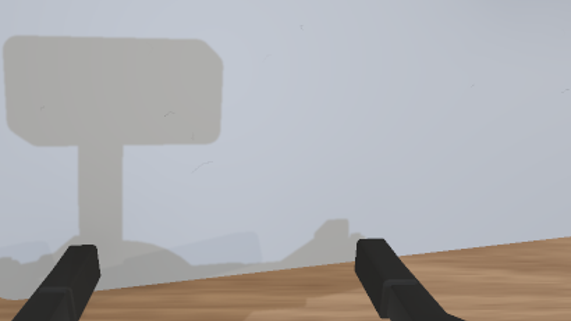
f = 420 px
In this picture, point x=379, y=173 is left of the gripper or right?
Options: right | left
right
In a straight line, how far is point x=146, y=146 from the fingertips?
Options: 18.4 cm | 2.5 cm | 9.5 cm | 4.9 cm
4.9 cm
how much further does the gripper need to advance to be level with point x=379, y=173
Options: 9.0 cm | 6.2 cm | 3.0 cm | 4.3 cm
3.0 cm
